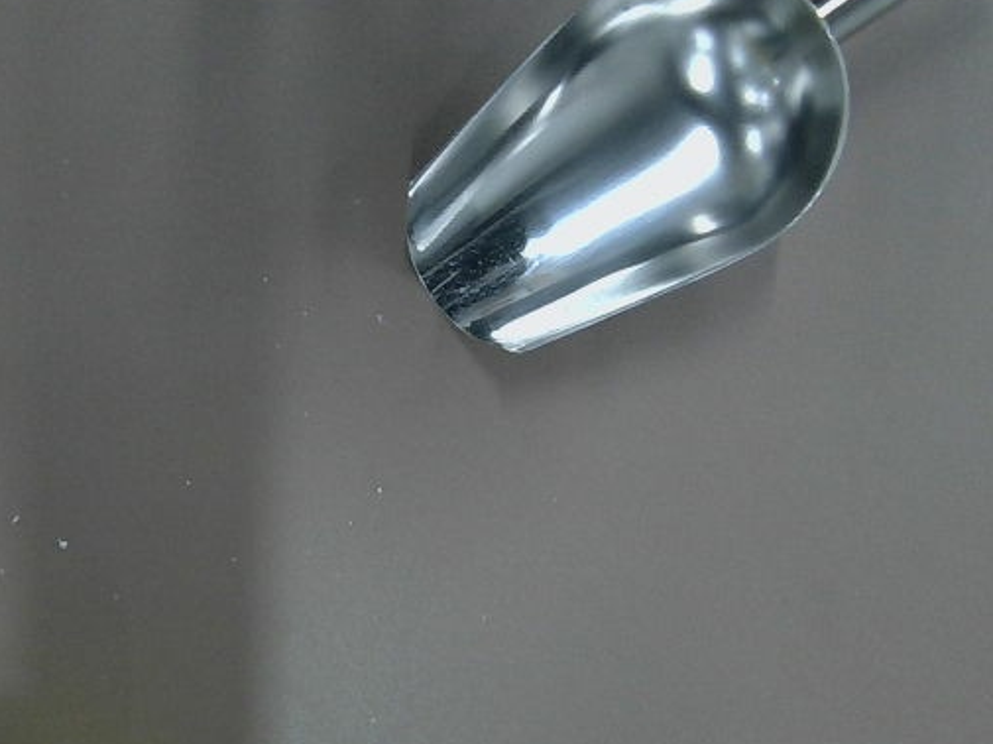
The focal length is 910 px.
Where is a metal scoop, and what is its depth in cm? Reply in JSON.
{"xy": [636, 158], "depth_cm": 30.6}
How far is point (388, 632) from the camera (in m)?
0.344
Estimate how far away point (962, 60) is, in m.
0.333
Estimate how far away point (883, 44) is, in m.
0.333
